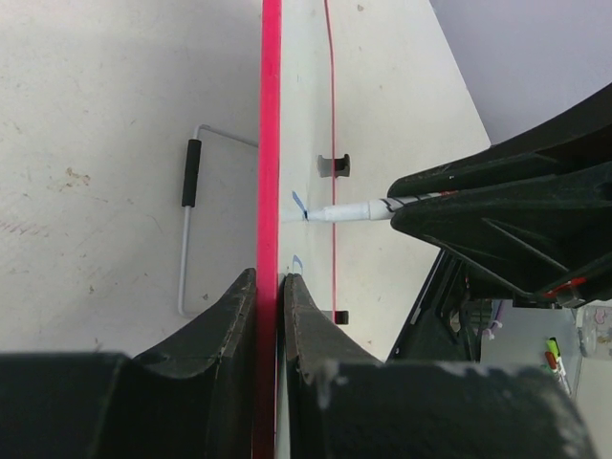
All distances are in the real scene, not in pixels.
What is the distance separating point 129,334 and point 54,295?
5.6 centimetres

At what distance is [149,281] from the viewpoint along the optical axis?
11.58 inches

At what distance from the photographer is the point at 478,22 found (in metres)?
0.670

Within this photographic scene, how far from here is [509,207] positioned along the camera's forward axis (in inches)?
6.72

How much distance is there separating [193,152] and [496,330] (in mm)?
578

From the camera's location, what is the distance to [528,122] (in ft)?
2.419

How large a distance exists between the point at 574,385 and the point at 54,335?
3.471 ft

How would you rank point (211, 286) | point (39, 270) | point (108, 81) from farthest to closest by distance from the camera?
point (211, 286), point (108, 81), point (39, 270)

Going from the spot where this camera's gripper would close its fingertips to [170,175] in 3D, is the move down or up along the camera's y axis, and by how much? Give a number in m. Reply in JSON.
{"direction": "up", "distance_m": 0.060}

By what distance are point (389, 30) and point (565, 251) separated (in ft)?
1.493

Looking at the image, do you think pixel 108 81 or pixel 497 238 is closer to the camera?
pixel 497 238

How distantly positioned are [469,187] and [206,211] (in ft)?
0.695

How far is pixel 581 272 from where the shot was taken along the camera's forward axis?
181mm

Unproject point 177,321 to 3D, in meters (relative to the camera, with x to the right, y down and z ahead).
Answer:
(-0.097, 0.069, 0.305)

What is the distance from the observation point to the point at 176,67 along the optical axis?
0.328 metres

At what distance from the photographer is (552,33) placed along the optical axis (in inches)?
24.89

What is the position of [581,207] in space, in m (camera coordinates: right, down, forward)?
(0.105, -0.008, 0.162)

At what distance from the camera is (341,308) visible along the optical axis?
432mm

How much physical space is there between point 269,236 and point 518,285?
0.138 meters

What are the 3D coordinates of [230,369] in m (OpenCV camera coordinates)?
(-0.013, 0.024, 0.070)

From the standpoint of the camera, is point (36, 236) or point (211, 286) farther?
point (211, 286)

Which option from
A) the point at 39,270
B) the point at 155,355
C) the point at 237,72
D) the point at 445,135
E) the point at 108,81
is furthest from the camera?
the point at 445,135

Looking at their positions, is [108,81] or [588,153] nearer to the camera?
[588,153]

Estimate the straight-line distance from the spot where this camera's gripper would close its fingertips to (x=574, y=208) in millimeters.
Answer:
120

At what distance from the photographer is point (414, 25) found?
23.49 inches

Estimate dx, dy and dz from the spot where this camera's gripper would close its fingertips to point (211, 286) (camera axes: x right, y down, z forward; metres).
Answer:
(-0.064, 0.027, 0.181)

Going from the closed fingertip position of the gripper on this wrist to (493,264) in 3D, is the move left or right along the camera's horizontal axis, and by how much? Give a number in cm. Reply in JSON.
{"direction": "right", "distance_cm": 10.1}
